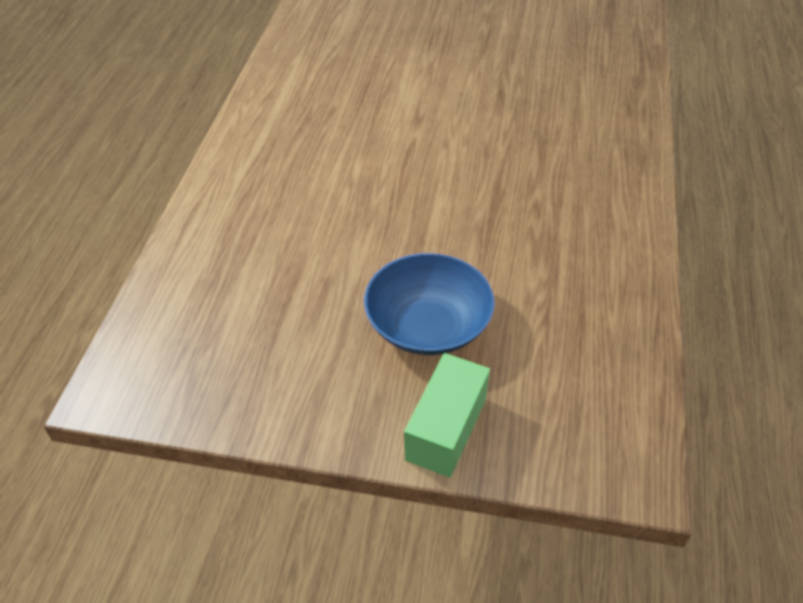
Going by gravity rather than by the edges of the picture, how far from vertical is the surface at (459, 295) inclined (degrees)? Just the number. 50
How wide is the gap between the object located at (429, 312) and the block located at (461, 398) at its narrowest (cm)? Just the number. 1.2
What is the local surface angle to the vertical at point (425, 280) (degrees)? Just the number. 45
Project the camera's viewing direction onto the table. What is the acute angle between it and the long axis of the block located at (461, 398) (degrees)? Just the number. 24
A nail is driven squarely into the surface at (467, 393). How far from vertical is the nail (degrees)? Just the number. 0
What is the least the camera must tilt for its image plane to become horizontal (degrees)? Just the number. 42
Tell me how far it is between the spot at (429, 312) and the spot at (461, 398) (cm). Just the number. 16.1
